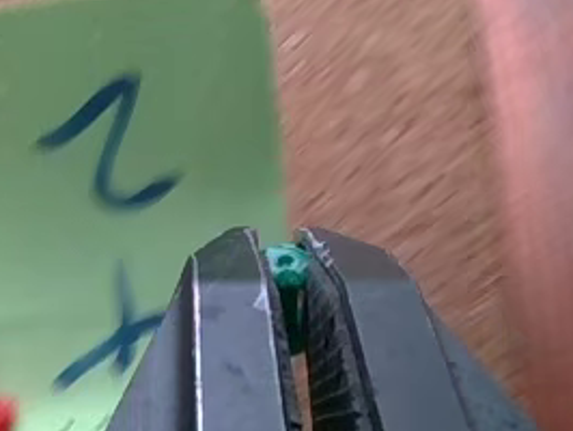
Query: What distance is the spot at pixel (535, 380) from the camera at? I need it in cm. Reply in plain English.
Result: 10.7 cm from the camera.
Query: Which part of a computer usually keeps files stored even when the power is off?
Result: The hard drive or SSD
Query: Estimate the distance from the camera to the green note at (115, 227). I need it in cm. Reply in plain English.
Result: Around 12.9 cm.
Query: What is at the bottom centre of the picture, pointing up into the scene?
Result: The gripper's dark grey jaws
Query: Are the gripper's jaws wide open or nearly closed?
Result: The jaws are nearly closed, with a small green item between them.
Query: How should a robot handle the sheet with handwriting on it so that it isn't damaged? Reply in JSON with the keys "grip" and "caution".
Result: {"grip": "pinch lightly by an edge", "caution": "avoid creasing or tearing it"}
